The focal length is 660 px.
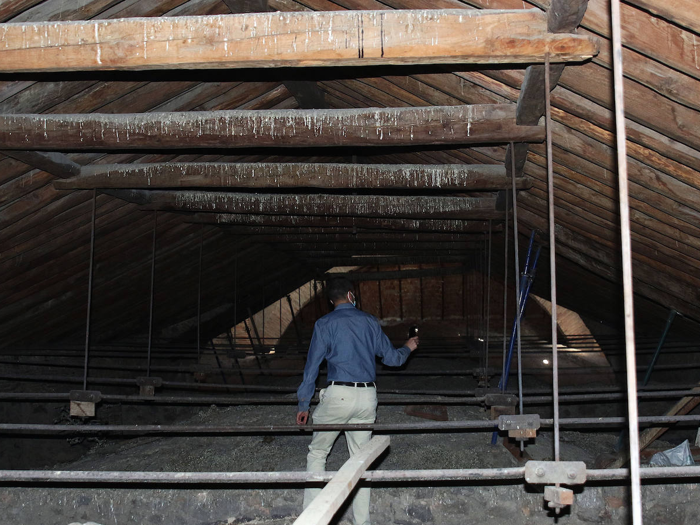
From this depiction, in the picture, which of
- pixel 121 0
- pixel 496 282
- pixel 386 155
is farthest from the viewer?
pixel 496 282

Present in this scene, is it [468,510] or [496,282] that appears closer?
[468,510]

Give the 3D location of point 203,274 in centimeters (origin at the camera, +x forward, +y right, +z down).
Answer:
(1022, -229, 19)

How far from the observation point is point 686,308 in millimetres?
6911

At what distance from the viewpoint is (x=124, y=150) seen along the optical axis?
482cm

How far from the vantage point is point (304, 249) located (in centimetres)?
1154

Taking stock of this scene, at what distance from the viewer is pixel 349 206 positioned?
679cm

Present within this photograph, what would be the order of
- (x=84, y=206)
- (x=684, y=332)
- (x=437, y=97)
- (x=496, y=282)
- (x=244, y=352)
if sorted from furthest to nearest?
(x=496, y=282)
(x=244, y=352)
(x=684, y=332)
(x=84, y=206)
(x=437, y=97)

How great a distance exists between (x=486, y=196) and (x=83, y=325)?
20.5 ft

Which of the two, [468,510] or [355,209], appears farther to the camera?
[355,209]

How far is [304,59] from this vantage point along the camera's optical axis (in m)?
3.03

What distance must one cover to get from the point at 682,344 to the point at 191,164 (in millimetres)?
7115

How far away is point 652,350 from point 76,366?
798 cm

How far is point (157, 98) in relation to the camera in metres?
4.89

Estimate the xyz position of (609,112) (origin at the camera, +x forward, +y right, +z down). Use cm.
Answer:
(354, 139, -81)

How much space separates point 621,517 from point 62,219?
211 inches

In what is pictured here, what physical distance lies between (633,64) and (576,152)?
124 cm

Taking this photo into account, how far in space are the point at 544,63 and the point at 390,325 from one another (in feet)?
45.1

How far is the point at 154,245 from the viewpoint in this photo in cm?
699

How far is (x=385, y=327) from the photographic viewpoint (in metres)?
16.6

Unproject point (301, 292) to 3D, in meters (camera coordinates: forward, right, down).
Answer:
(16.42, -1.22, 0.75)

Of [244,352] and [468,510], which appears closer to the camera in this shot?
[468,510]

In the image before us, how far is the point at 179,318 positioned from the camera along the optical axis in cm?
1306
